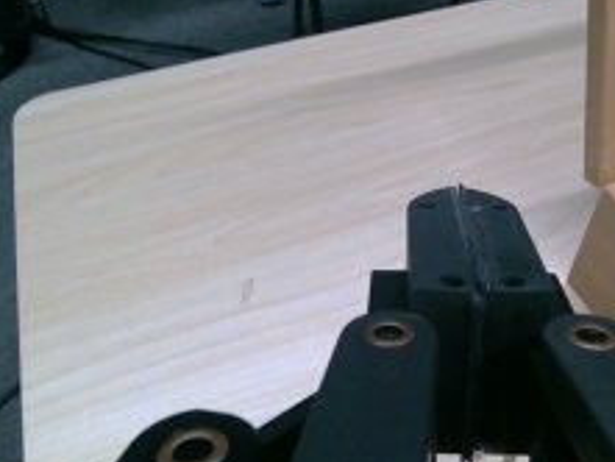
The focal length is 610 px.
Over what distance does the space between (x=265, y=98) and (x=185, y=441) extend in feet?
1.309

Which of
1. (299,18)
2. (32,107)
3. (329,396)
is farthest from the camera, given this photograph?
(299,18)

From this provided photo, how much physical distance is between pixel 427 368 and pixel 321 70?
16.36 inches

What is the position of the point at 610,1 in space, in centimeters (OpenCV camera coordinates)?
(12.0, -9.2, 22.1)

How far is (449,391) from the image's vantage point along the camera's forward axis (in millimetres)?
84

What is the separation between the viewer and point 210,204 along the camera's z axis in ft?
1.246

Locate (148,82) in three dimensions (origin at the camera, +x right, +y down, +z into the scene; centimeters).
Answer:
(-11.5, -11.1, 46.8)

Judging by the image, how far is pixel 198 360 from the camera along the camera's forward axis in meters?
0.311

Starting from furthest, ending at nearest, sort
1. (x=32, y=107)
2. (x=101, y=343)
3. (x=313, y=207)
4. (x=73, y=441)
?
(x=32, y=107) > (x=313, y=207) > (x=101, y=343) > (x=73, y=441)

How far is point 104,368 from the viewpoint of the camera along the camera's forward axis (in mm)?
315

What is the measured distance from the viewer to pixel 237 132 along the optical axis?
42.1 cm

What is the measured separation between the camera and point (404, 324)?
7.6 cm

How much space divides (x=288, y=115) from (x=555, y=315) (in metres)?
0.364

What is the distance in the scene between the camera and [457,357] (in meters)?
0.083

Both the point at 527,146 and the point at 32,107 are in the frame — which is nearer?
the point at 527,146

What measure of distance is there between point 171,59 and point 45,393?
4.693 ft

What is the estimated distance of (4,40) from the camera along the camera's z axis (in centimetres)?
164.4

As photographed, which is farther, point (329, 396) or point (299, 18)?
point (299, 18)

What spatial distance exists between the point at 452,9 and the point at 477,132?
6.43 inches

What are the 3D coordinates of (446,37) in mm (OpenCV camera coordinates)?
(114, -158, 477)

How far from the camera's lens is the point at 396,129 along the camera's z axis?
1.338 feet

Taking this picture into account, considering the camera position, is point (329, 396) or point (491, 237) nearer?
point (329, 396)

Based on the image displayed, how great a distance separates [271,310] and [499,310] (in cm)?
25.1
